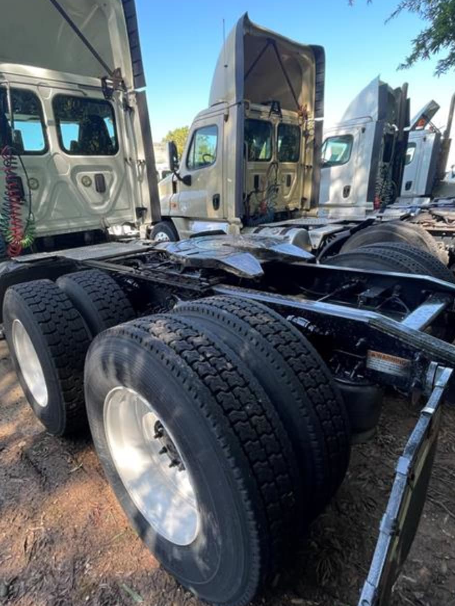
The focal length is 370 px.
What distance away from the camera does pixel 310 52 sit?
6.53 m

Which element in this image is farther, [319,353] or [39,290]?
[39,290]

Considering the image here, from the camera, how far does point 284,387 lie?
1.51m

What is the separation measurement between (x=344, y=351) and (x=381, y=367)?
23 centimetres

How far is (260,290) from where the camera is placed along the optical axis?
291 cm

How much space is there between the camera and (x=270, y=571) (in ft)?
4.38

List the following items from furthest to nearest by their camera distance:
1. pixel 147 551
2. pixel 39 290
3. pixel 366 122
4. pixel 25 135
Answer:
pixel 366 122 > pixel 25 135 > pixel 39 290 > pixel 147 551

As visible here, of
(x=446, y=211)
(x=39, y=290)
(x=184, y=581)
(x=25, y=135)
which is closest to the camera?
(x=184, y=581)

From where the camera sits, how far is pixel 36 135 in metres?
4.15

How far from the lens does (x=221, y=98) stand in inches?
229

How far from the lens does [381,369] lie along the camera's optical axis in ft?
5.42

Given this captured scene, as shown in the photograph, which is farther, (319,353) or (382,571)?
(319,353)

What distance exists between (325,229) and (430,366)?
154 inches

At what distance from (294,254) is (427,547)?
181cm

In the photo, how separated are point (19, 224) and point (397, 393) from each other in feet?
14.0

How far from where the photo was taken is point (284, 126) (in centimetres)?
697

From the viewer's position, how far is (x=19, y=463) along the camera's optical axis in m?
2.44

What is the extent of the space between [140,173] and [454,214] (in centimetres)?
475

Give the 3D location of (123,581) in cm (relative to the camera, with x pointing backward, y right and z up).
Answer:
(-169, -49, -131)

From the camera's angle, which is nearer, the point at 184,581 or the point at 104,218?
the point at 184,581

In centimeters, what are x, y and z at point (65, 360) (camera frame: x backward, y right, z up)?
(-236, -108, -38)

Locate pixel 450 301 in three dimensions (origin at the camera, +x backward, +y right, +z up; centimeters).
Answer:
(-219, 124, 1)

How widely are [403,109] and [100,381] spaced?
35.3 ft
